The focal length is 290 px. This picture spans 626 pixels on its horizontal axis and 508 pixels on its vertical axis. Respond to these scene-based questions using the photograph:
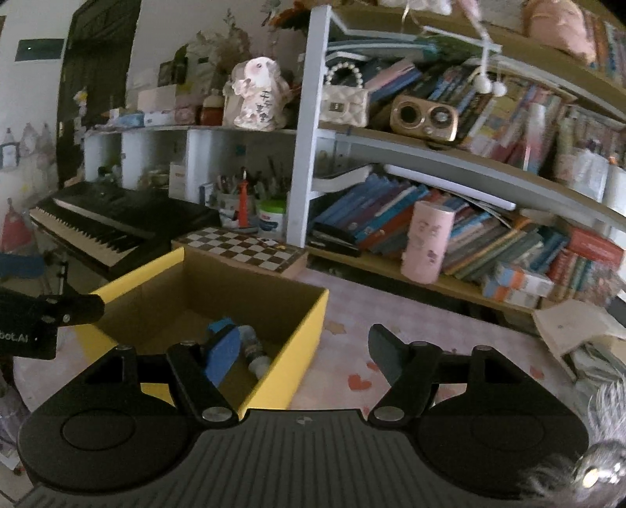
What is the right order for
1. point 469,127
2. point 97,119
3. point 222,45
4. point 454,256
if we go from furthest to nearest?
1. point 97,119
2. point 222,45
3. point 454,256
4. point 469,127

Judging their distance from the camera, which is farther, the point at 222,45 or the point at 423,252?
the point at 222,45

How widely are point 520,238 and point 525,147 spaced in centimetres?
20.6

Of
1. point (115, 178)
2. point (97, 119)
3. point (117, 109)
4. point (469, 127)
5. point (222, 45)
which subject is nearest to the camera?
point (469, 127)

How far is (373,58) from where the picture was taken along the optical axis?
1.668 ft

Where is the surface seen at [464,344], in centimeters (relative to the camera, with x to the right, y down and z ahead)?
(29.5, 15.5, 46.0)

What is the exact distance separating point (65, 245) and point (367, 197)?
0.855m

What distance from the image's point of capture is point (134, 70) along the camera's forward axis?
1.067 meters

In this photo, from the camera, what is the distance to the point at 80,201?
85.2 centimetres

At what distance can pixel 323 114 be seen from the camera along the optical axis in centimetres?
56.7

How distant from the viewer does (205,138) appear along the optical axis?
2.762 ft

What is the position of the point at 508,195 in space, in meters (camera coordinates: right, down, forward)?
(0.525, -0.164, 0.598)

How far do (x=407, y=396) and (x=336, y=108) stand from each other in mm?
602

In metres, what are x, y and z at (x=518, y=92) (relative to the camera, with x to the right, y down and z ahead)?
(0.468, -0.365, 0.423)

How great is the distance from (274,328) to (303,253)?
0.266 metres

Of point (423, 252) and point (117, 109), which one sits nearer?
point (423, 252)

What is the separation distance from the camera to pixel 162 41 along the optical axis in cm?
95.0

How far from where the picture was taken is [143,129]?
86.0 centimetres

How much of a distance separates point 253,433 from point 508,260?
0.701 m

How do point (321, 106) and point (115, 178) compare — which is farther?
point (115, 178)

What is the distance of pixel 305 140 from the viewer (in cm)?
58.2

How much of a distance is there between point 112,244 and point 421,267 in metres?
0.732

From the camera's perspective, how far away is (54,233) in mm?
670
